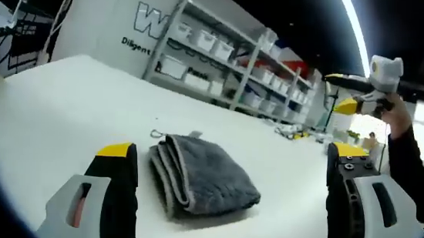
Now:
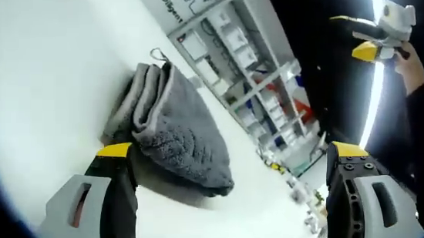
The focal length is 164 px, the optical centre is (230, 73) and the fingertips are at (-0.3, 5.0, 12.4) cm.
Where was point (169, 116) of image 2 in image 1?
[197, 184]
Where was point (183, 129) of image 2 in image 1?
[210, 187]
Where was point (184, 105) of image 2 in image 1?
[199, 164]
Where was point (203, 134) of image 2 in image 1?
[223, 178]
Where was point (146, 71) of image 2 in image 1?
[159, 155]
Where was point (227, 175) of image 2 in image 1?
[252, 191]
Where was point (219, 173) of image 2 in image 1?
[245, 194]
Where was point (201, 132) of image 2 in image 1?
[221, 178]
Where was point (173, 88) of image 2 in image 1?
[185, 159]
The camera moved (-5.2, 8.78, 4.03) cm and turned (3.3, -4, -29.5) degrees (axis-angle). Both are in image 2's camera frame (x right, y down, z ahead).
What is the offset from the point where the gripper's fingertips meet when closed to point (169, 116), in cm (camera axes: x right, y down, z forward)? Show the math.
In image 1: (197, 184)
Lens distortion: too large to triangulate
Estimated depth ~ 15.1 cm
Right of the camera ~ -6.0 cm
Down from the camera ~ 4.3 cm
Offset = (right, down, depth) - fingertips = (-6.0, 4.3, 15.1) - (-0.3, 5.0, 12.4) = (-5.7, -0.7, 2.7) cm
Between the fingers? no
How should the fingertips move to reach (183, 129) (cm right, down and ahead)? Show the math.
In image 1: (210, 187)
Lens distortion: too large to triangulate
Estimated depth ~ 14.9 cm
Right of the camera ~ -4.6 cm
Down from the camera ~ 5.5 cm
Offset = (right, down, depth) - fingertips = (-4.6, 5.5, 14.9) - (-0.3, 5.0, 12.4) = (-4.3, 0.5, 2.5) cm
Between the fingers? no
